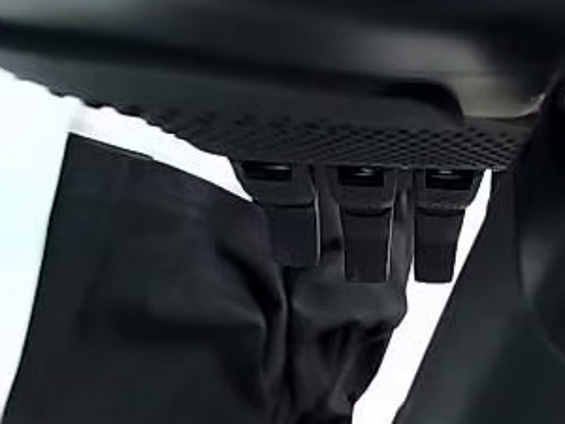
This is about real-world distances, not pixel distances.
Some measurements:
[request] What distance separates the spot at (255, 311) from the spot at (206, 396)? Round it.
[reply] 4 centimetres.
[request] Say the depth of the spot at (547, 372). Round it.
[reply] 6 centimetres.
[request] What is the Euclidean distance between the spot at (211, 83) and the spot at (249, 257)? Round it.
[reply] 19 centimetres.
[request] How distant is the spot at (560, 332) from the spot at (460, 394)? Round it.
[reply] 2 centimetres.
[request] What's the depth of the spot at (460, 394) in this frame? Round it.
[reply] 7 centimetres.
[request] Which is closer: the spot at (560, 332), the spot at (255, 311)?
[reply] The spot at (560, 332).
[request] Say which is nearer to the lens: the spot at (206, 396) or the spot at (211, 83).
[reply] The spot at (211, 83).
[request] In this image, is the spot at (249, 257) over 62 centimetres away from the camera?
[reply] Nope.
